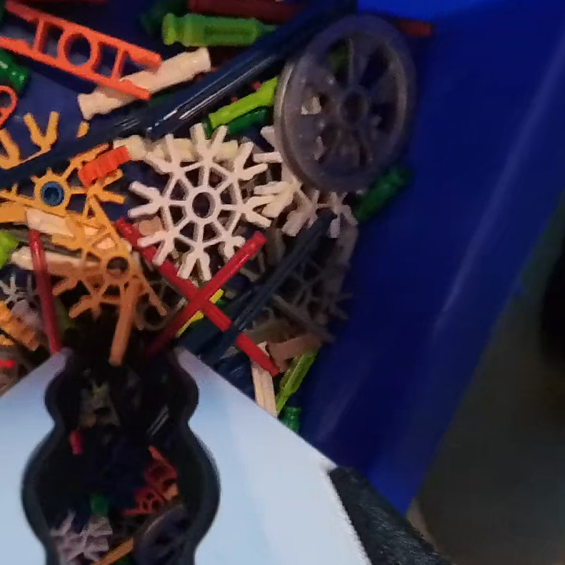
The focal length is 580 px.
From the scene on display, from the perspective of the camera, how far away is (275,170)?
0.566 ft

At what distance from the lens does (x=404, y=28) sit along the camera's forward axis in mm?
175

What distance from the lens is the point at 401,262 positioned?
0.552 feet

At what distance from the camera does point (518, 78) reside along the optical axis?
15.0cm

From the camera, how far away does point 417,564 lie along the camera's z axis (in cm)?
7.8

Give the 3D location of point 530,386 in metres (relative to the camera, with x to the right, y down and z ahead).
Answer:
(0.084, 0.042, 0.232)

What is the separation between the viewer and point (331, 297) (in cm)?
17.7

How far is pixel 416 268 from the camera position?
16.3 cm

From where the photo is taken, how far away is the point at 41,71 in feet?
0.49

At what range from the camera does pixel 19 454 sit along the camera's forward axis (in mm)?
85
